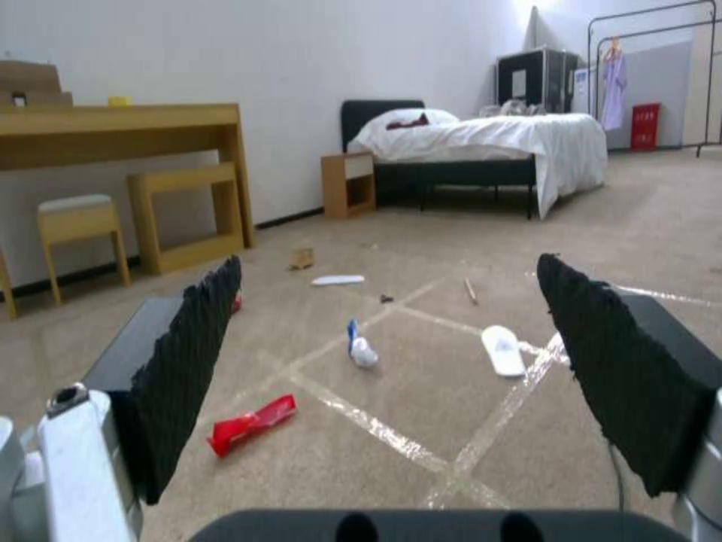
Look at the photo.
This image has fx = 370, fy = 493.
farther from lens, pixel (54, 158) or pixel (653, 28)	pixel (653, 28)
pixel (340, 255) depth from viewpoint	2.28 meters
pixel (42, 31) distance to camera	2.18 meters
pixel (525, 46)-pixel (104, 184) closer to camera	pixel (104, 184)
